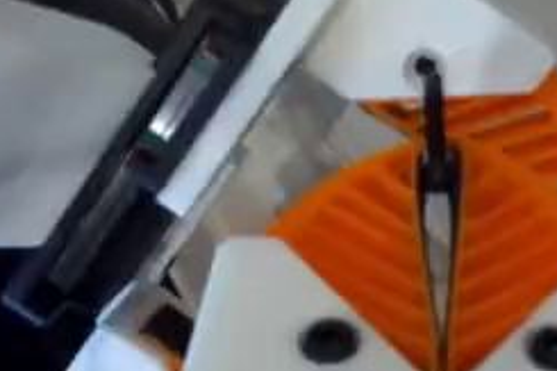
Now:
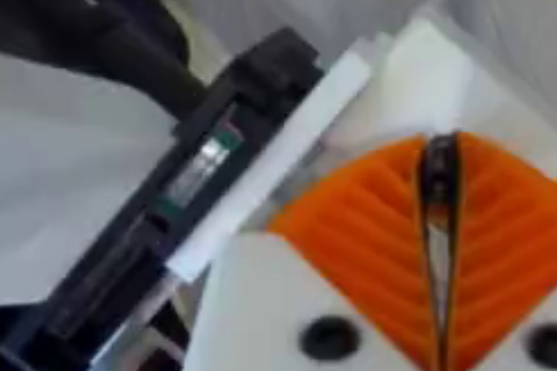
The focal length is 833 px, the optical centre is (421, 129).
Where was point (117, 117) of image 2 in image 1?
[97, 60]
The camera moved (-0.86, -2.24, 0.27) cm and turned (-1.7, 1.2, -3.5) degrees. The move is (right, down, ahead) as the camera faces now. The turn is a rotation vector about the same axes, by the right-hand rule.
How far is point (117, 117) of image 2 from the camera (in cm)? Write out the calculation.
Match in image 1: (97, 60)
Lens distortion: small
Without the rotation = (97, 60) rotated by (1.7, -1.2, 3.5) degrees = (81, 14)
Shift in y = 14 − 117 = -103 px
Pixels from centre = 14 − 129 = -115 px
Depth = (focal length × move down − pixels from centre × move ahead) ÷ shift = (833 × (-2.24) − (-115) × 0.27) ÷ (-103) = (-1865.92 − (-31.05)) ÷ (-103) = -1834.87 ÷ (-103) = 17.8 cm
